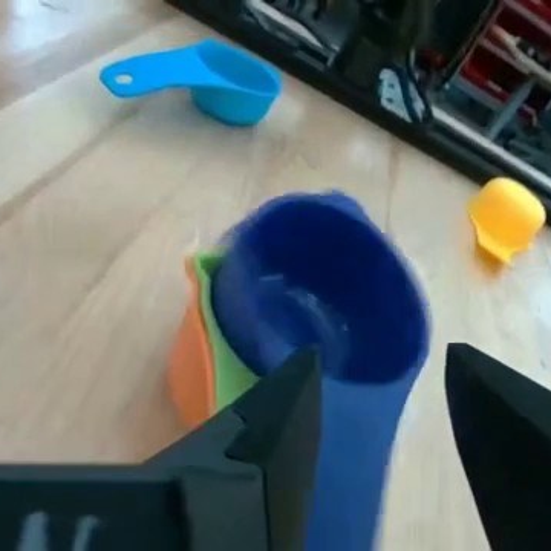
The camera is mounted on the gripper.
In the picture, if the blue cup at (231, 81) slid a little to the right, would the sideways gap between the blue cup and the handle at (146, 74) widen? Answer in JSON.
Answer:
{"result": "yes"}
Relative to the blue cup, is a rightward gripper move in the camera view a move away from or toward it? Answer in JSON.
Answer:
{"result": "away from"}
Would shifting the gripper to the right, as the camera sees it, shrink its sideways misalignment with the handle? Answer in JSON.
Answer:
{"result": "no"}
